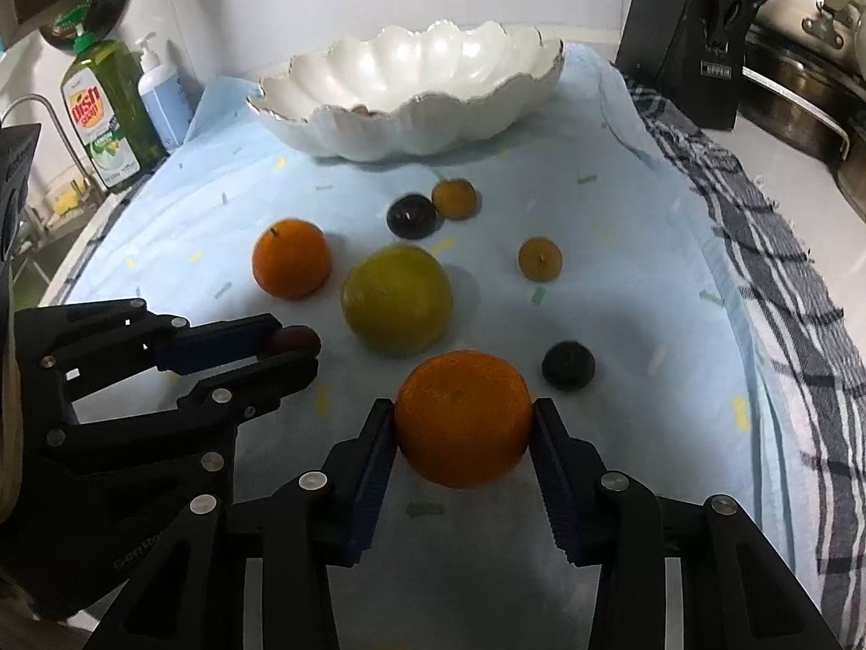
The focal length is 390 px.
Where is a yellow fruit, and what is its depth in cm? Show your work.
Location: (396, 298)
Edge pixels: (355, 333), (442, 268)
Size in pixels = √((442 - 355)² + (333 - 268)²) = 109 px
True size ≈ 4.5 cm
Distance = focal length × true size / size in pixels = 390 × 4.5 / 109 = 16.1 cm
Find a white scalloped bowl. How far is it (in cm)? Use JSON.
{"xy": [434, 98], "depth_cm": 19.7}
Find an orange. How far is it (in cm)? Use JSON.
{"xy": [462, 408], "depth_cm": 10.2}
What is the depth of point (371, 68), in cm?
37.0
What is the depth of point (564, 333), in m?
0.17
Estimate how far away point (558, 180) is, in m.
0.24
